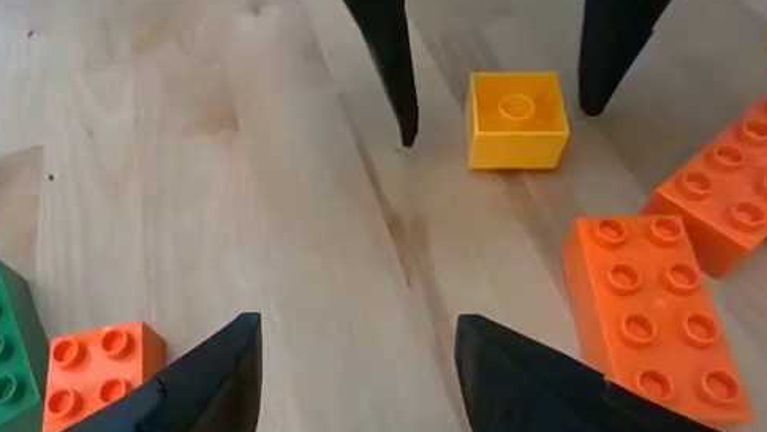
### Suppose the small yellow block at pixel (517, 122) gets bumped rightward in the photo. Does that move it toward the centre?
No.

### Suppose a fan blew on the small yellow block at pixel (517, 122) from the side that faces the centre of the picture. Which way would it get pushed, left or right?
Right.

